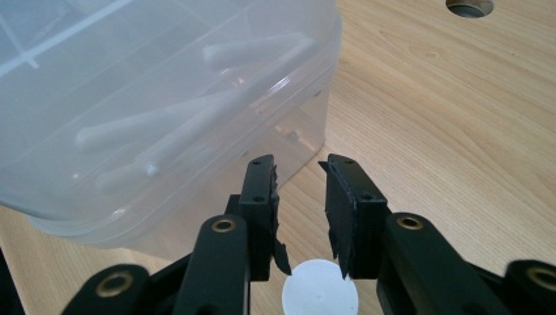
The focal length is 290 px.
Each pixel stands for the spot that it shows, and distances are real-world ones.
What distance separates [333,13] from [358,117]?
0.405 ft

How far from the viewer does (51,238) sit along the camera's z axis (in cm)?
23.9

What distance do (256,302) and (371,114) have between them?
0.187 meters

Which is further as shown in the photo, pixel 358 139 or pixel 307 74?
pixel 358 139

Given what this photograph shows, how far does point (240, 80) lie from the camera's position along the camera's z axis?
0.136m

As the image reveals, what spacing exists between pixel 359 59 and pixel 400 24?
0.074 metres

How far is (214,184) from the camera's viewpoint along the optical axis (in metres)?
0.166

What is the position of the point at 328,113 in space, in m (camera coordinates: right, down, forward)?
(0.049, -0.043, 0.271)

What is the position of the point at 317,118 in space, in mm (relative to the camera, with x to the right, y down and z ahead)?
(30, -29, 208)

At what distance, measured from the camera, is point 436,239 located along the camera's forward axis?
0.207 feet

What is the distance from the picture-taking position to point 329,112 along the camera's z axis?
272 millimetres

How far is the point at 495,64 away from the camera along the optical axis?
0.278 metres

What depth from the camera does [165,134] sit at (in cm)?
12.4

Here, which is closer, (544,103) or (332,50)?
(332,50)

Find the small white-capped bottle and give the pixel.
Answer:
(320, 297)

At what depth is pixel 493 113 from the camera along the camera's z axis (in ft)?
0.825

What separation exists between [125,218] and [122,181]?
0.018 m

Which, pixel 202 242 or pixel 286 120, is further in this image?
pixel 286 120
